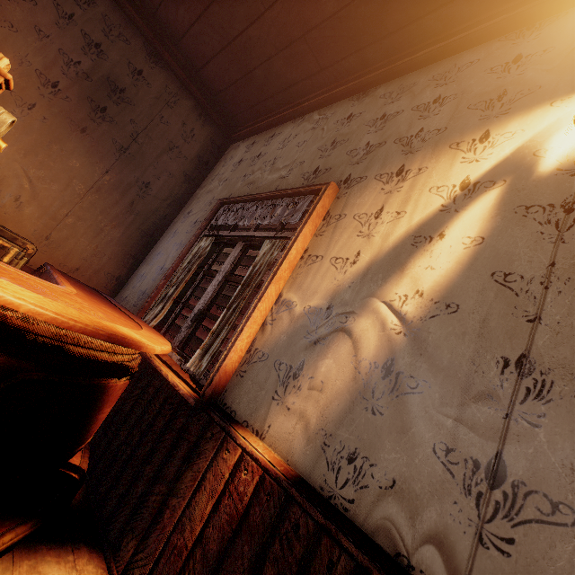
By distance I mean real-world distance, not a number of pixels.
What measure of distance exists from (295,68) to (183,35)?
1475 millimetres

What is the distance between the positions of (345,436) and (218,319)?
1124mm

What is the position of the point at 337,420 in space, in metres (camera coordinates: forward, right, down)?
(1.16, 0.20, 0.54)

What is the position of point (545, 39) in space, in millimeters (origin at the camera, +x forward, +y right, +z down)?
(1654, 1486, -1429)

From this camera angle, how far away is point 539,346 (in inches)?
35.9

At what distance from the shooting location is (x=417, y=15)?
86.1 inches

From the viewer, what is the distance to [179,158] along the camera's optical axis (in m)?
3.89

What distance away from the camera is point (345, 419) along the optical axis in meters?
1.14

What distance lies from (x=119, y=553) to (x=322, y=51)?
13.0 feet

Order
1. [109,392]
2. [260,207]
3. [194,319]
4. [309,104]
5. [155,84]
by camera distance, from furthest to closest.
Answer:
[155,84] → [309,104] → [260,207] → [194,319] → [109,392]

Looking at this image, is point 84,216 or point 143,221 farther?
point 143,221

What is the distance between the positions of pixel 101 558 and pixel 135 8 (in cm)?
492

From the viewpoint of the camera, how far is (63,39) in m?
2.95

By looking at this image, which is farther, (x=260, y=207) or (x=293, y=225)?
(x=293, y=225)

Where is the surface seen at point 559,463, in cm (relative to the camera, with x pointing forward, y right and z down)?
(76, 72, 46)

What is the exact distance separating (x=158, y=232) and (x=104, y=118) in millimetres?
1368

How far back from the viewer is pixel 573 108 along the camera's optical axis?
1.30 metres

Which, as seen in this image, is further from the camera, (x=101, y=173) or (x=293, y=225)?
(x=293, y=225)

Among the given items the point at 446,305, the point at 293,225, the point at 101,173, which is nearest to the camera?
the point at 446,305

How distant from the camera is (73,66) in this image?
9.95 ft

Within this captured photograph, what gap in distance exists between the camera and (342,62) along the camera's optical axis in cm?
275

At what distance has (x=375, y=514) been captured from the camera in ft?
3.02

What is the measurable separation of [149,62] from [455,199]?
398 cm
